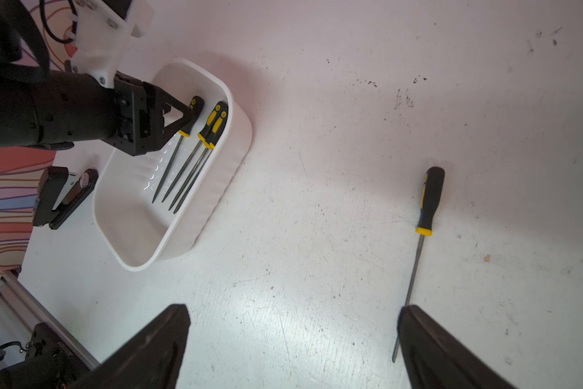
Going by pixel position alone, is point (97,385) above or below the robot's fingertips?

below

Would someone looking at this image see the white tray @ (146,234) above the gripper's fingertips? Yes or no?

yes

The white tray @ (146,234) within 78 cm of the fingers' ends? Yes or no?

yes

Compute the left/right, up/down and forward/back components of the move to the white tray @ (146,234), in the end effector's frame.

left by 23.6 cm; down by 11.4 cm; forward by 21.1 cm

